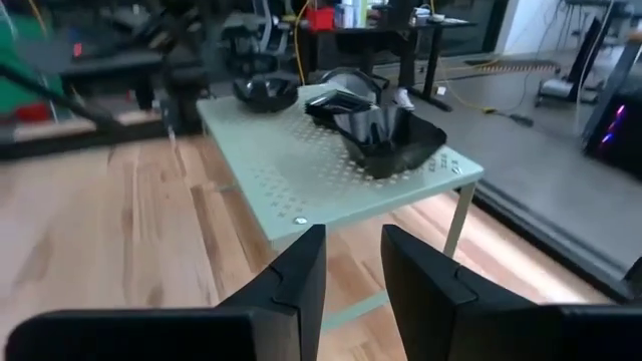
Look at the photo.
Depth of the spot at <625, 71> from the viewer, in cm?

242.2 cm, roughly.

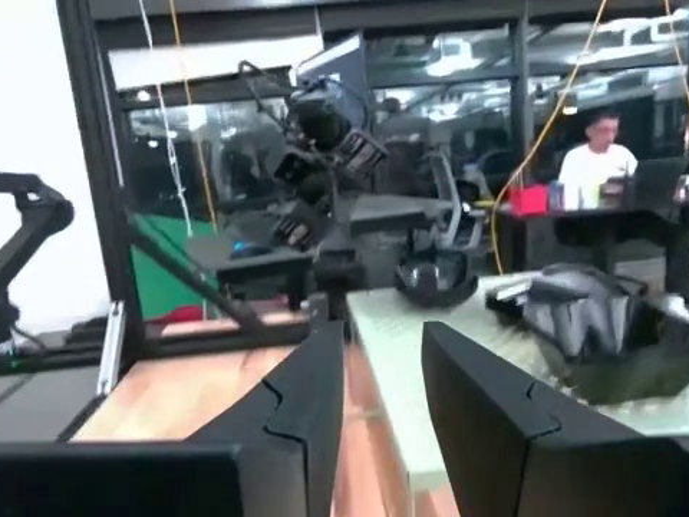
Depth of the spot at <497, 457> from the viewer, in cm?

6.6 cm, roughly.

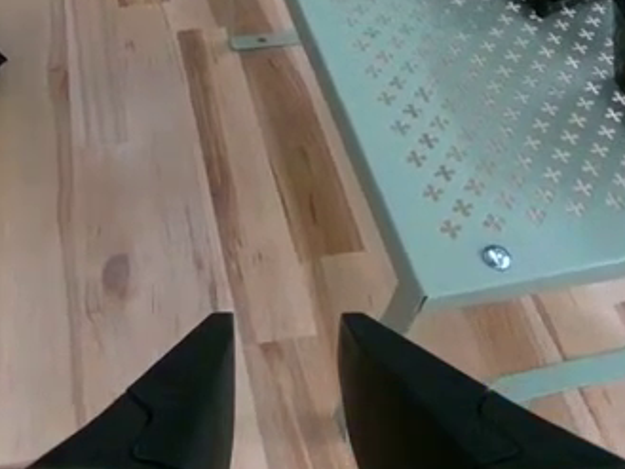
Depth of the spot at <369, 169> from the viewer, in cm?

22.7 cm, roughly.

